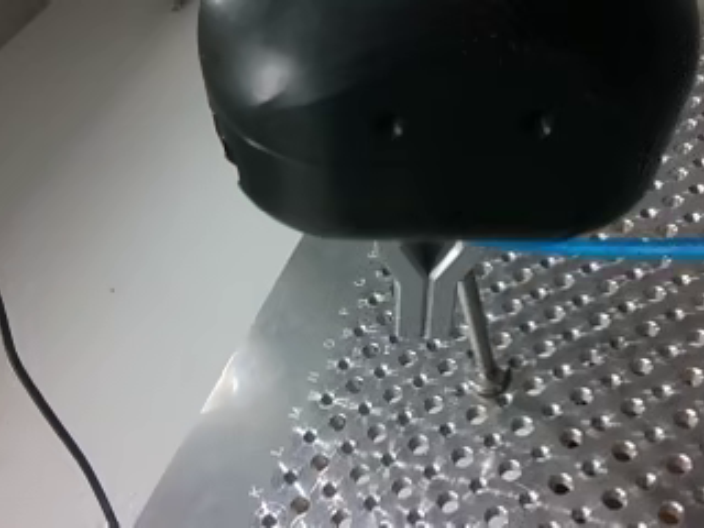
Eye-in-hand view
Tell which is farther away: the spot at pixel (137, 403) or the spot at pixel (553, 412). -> The spot at pixel (137, 403).
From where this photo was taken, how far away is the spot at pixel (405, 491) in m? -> About 0.278 meters.
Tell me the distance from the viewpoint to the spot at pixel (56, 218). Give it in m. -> About 1.700 meters.
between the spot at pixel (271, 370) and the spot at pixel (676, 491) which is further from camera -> The spot at pixel (271, 370).
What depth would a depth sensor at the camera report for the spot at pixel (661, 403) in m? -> About 0.267 meters.
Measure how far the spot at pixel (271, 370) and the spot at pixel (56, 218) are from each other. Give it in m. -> About 1.543 meters.
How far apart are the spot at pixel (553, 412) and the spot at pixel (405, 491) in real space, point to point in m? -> About 0.071 meters.
